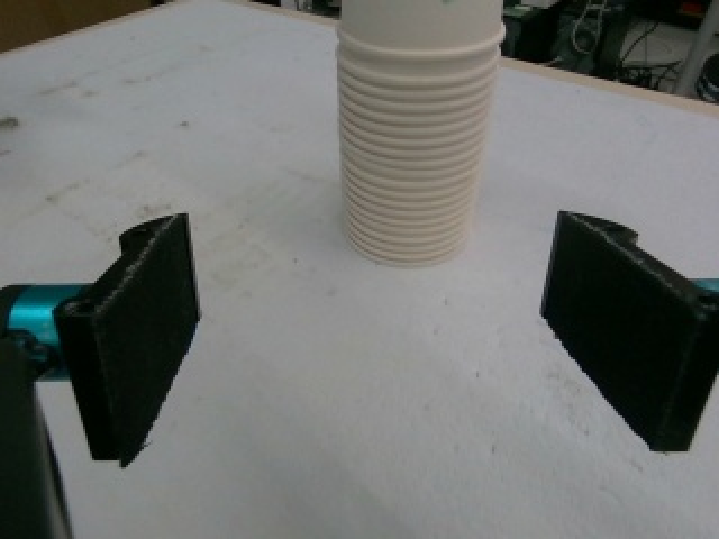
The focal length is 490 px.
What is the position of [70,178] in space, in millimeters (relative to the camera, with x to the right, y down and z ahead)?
(-201, -63, 327)

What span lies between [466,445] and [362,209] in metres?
0.120

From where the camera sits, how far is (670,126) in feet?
1.193

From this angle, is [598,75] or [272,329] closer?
[272,329]

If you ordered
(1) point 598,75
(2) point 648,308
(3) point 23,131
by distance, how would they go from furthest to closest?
(1) point 598,75 → (3) point 23,131 → (2) point 648,308

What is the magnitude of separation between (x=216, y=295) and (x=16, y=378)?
0.188 metres

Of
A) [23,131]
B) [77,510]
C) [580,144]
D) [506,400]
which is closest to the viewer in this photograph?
[77,510]

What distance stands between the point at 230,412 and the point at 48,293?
0.131 metres

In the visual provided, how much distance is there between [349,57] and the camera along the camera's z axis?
0.207 meters

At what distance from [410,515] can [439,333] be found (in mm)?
82

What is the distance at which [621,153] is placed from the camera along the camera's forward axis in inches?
13.30

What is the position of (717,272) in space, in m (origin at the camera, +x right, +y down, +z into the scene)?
(0.179, 0.002, 0.254)

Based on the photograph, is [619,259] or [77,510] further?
[77,510]

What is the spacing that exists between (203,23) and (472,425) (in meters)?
0.566

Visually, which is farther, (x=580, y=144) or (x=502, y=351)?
(x=580, y=144)

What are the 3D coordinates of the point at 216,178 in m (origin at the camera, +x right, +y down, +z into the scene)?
(-0.096, -0.061, 0.323)

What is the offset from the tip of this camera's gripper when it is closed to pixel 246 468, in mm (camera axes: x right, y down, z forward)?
(-45, 68, 68)

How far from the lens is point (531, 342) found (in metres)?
0.223

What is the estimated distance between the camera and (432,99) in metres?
0.201

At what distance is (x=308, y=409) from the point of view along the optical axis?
0.652ft

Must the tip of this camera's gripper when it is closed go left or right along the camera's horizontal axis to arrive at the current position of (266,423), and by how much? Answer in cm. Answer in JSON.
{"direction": "left", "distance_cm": 4.0}

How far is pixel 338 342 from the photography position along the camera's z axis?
0.224m

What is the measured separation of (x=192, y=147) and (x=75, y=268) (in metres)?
0.135

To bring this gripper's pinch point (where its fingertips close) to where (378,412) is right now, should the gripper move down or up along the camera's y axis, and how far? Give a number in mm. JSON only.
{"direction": "down", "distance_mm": 51}

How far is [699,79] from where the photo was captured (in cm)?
99.4

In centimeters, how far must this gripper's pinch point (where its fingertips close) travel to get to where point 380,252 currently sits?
14.5

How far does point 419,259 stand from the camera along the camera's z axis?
0.836ft
